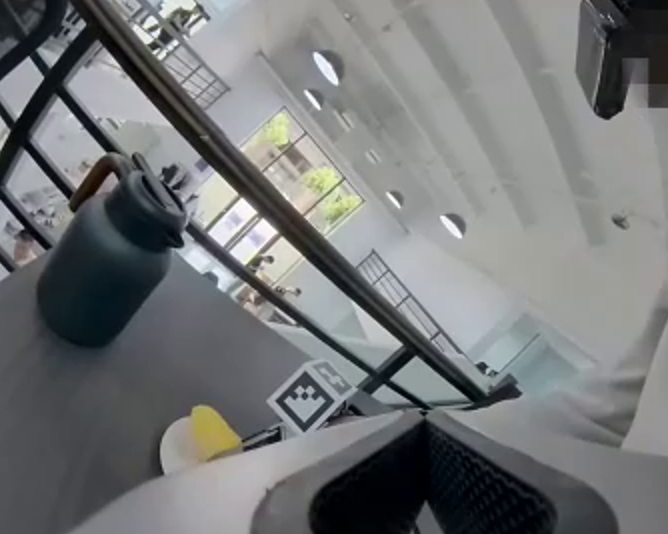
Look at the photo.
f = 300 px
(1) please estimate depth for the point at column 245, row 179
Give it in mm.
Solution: About 752 millimeters.
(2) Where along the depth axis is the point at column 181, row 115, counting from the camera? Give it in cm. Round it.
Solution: 68 centimeters from the camera.
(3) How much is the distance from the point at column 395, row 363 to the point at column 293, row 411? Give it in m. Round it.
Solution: It comes to 0.81 meters.
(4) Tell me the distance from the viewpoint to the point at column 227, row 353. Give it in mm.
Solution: 606 millimeters, roughly.
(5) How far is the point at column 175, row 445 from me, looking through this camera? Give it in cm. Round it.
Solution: It's about 36 centimeters away.
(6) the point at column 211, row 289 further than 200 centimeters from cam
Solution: no
